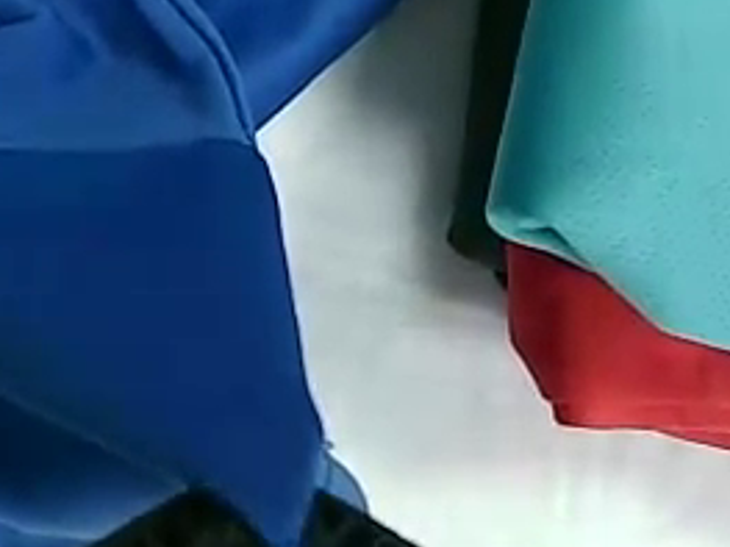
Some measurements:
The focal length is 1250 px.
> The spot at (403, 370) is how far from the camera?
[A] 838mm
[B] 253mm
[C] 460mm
B
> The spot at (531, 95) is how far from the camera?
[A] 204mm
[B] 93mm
A
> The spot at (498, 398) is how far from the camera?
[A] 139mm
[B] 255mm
B
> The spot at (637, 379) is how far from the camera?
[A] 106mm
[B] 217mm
B
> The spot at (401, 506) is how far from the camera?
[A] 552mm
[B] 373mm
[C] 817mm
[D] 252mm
D
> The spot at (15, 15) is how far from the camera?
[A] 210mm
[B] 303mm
A
